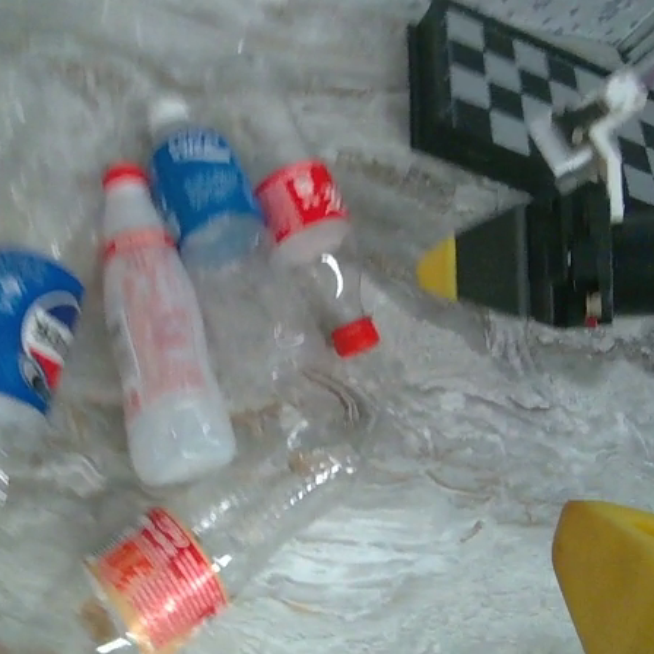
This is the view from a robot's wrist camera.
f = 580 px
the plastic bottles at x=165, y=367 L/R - left
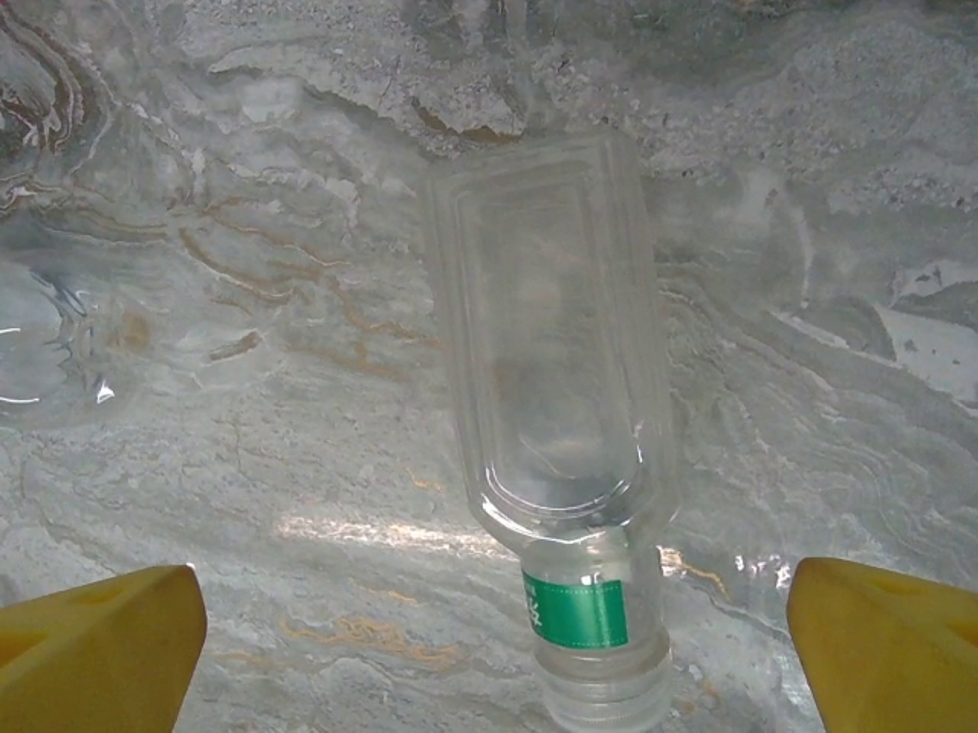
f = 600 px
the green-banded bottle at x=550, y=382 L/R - right
